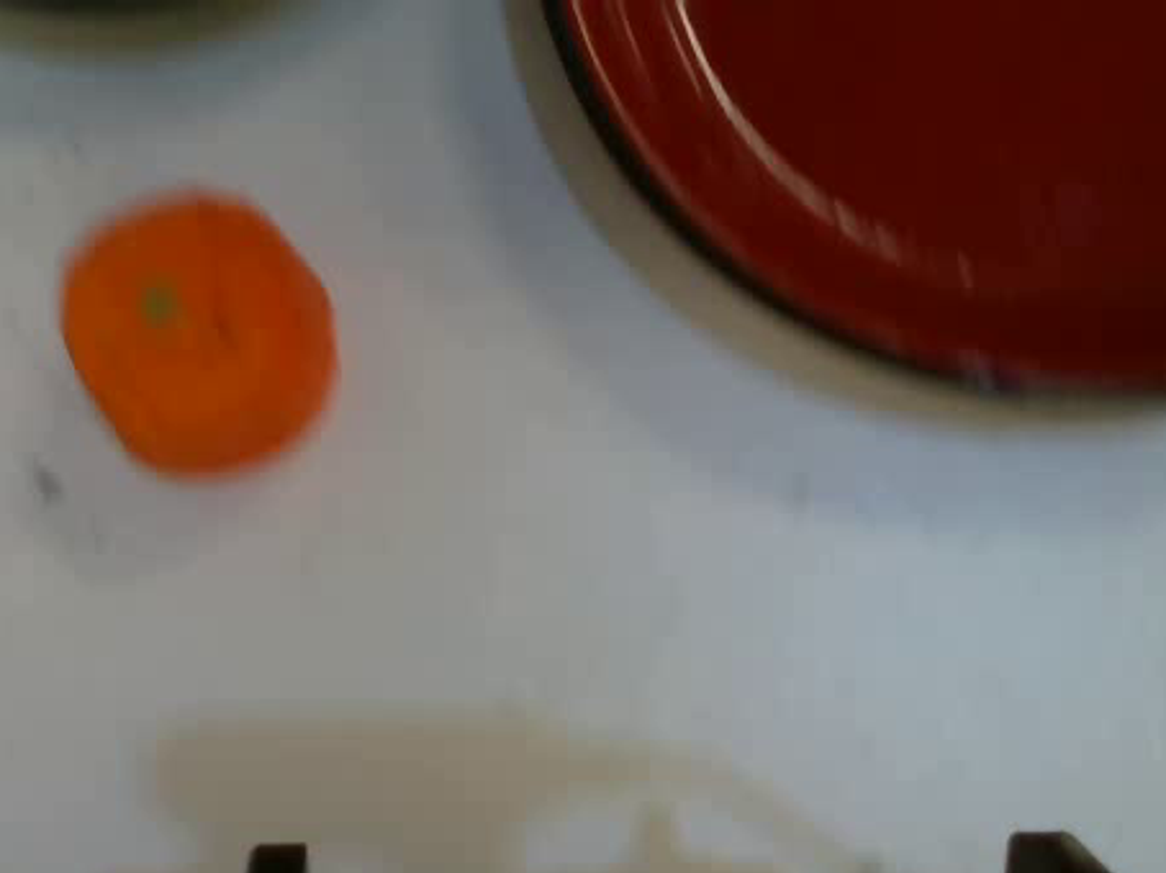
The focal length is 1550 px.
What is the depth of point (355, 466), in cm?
38.4
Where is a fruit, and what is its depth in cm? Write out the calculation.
Pixel: (199, 337)
Endpoints: (88, 391), (316, 277)
Size in pixels = √((316 - 88)² + (391 - 277)²) = 255 px
True size ≈ 5.7 cm
Distance = focal length · true size / size in pixels = 1550 · 5.7 / 255 = 34.6 cm
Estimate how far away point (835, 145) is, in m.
0.366
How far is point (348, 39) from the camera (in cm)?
39.0
